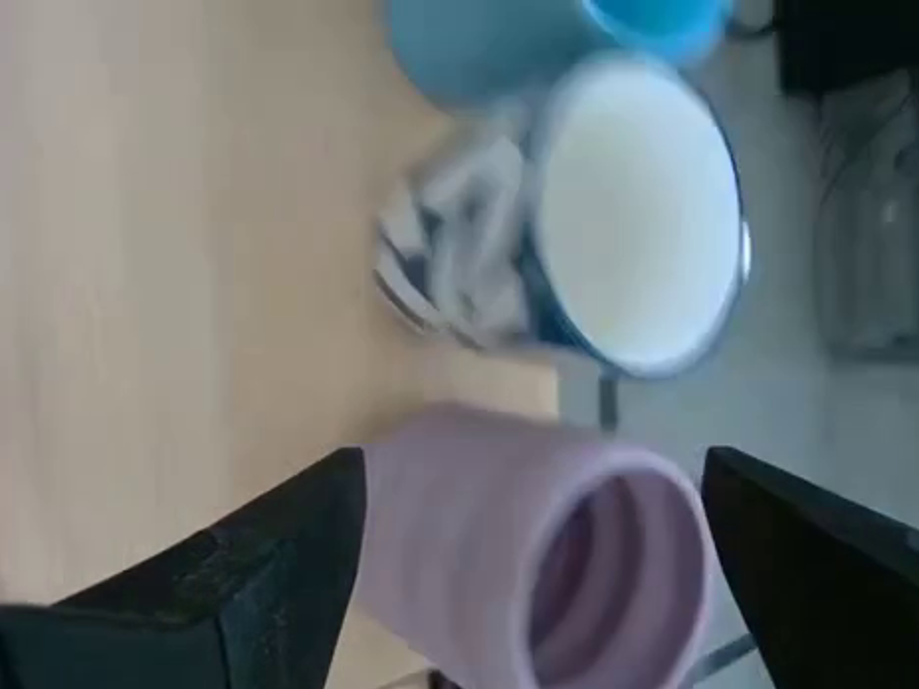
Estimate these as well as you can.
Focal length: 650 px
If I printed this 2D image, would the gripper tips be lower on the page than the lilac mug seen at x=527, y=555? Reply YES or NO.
NO.
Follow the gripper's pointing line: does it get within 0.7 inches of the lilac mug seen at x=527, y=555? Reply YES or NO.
NO
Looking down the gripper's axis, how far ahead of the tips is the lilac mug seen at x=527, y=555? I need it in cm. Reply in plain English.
Moving straight along its axis, the tool tip reaches the level of the lilac mug seen at x=527, y=555 after 3.5 centimetres.
